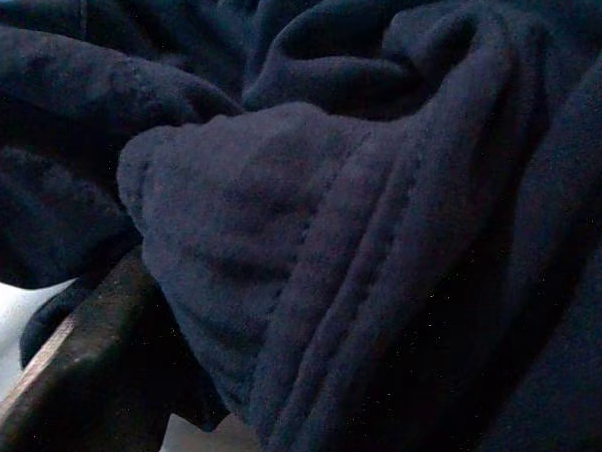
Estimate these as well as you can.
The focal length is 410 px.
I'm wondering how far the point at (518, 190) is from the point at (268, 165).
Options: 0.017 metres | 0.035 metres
0.035 metres

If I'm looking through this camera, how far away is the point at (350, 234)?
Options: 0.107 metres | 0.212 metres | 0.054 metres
0.054 metres

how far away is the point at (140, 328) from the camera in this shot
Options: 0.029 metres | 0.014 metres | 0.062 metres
0.062 metres

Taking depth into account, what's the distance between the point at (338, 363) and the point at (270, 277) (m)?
0.014 metres

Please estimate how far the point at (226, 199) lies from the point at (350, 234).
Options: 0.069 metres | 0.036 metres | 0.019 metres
0.019 metres

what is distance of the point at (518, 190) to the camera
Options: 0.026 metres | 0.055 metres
0.055 metres

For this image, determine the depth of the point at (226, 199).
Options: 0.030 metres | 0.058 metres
0.058 metres

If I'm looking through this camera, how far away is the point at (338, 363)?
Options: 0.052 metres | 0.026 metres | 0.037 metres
0.052 metres

